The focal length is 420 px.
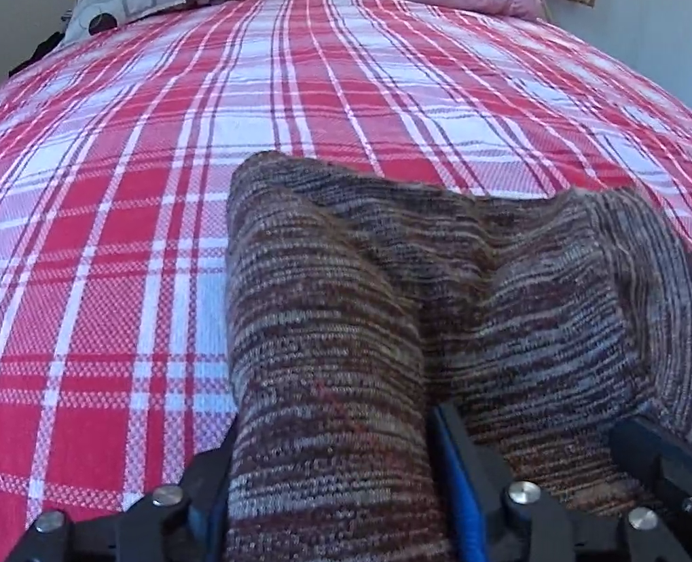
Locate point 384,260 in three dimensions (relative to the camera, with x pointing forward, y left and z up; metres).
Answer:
(0.134, -0.012, 0.006)

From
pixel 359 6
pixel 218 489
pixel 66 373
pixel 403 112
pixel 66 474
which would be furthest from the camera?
pixel 359 6

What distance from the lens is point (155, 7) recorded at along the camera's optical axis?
84.1 centimetres

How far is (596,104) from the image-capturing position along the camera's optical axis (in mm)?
403

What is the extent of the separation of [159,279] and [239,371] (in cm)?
9.2

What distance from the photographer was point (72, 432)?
120 millimetres

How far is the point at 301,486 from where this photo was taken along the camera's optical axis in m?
0.078

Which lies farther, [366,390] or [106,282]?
[106,282]

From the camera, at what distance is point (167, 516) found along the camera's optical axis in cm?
6.6

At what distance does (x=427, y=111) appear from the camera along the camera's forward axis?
1.027 ft

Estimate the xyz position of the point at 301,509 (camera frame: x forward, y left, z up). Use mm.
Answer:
(75, 9, -46)

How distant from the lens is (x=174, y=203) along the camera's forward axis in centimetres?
21.2

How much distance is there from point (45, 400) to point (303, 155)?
0.198m

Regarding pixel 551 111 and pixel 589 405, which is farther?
pixel 551 111

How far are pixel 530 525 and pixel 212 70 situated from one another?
1.568ft

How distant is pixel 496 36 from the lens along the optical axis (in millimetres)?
634

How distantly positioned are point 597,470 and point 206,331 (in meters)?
0.148
